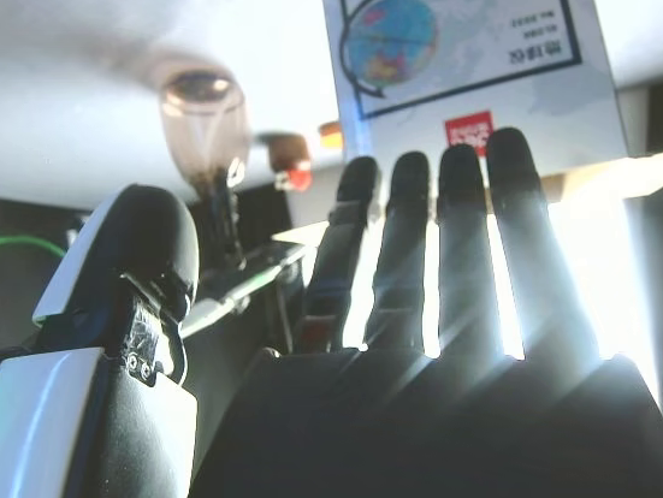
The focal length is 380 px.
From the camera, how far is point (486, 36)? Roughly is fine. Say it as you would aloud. eight inches
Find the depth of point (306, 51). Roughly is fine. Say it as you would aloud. fourteen inches
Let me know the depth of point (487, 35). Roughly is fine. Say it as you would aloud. eight inches
